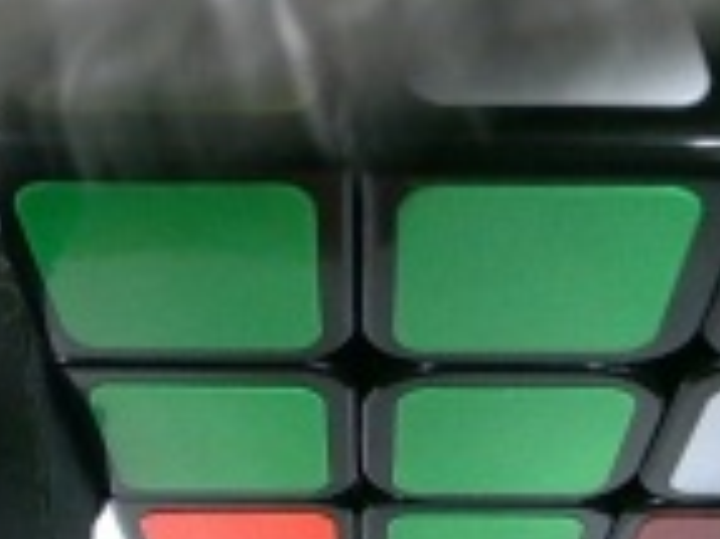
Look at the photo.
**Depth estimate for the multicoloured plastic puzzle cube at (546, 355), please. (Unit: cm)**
7.6 cm

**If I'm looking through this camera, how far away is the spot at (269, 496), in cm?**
9.3 cm

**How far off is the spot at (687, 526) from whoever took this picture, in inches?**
3.7 in

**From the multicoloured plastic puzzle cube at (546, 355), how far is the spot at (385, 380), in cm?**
1.2 cm

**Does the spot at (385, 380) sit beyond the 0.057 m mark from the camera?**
yes

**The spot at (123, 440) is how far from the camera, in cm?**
8.7 cm

